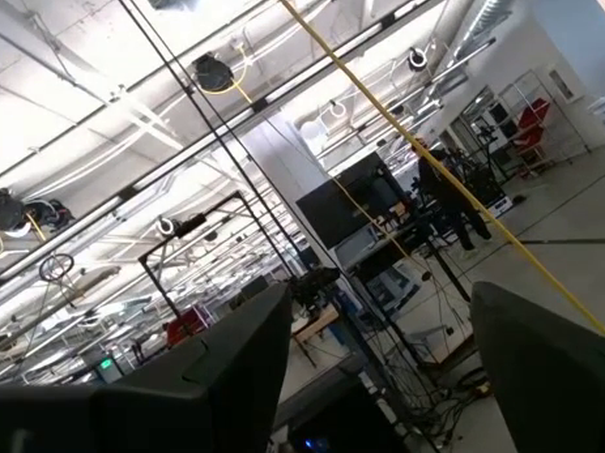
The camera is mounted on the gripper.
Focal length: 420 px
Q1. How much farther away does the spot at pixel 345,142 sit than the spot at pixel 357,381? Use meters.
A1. That's about 2.18 m.

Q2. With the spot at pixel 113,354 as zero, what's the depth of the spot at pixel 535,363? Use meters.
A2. Roughly -4.66 m.

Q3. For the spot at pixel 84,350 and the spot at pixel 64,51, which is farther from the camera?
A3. The spot at pixel 84,350 is the farther one.

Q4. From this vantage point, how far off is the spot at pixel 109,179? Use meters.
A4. 4.09 m.

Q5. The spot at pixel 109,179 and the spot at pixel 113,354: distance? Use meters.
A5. Around 1.95 m, point to point.

